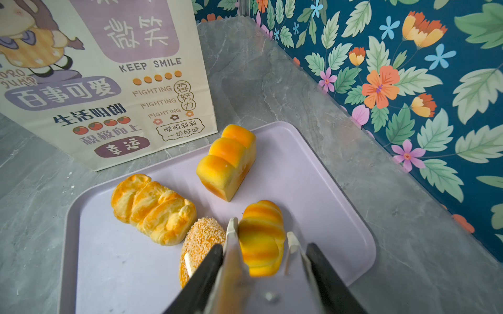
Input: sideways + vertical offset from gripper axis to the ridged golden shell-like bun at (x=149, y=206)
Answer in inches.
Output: left by 5.7 inches / down by 2.8 inches
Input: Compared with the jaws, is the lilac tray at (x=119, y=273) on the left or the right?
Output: left
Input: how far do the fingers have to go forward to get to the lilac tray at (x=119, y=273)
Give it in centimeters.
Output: around 7.3 centimeters
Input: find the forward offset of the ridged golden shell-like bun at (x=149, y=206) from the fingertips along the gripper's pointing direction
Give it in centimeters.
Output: around 11.1 centimeters
